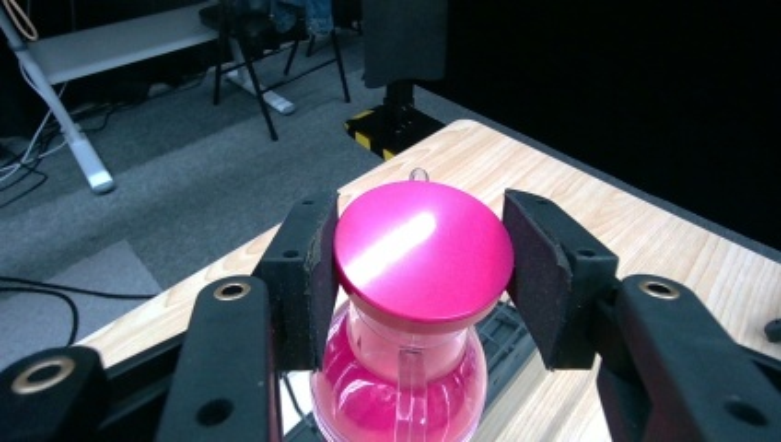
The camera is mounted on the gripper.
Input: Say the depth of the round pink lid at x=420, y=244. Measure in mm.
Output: 89 mm
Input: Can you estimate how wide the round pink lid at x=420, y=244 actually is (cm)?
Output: 3.9 cm
